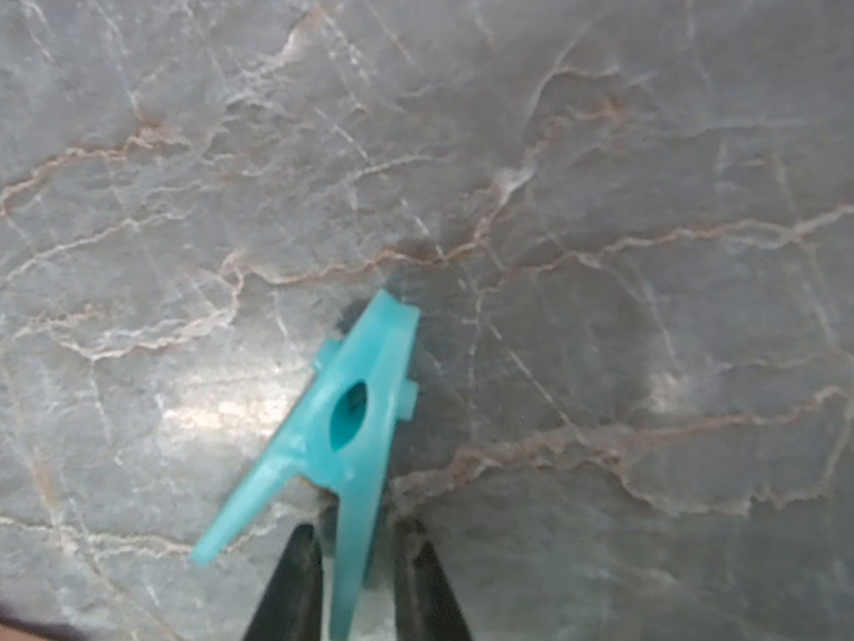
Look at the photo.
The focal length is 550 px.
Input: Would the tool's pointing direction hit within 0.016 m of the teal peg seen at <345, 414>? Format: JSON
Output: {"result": false}
